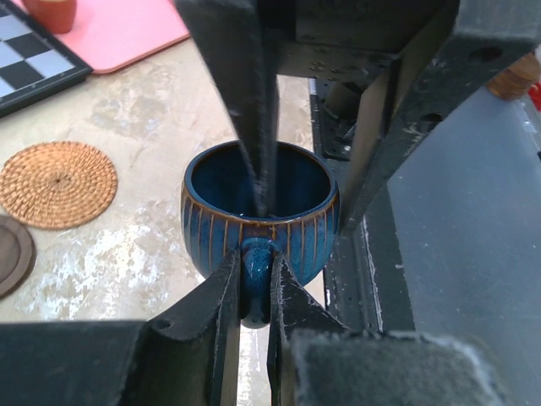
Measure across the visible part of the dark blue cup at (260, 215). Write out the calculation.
True size ≈ 8.9 cm
Endpoints: (206, 151), (313, 278)
Size in the image = √((313 − 206)² + (278 − 151)²) = 166 px
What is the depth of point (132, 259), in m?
0.331
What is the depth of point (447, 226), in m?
0.487
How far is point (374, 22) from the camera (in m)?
0.098
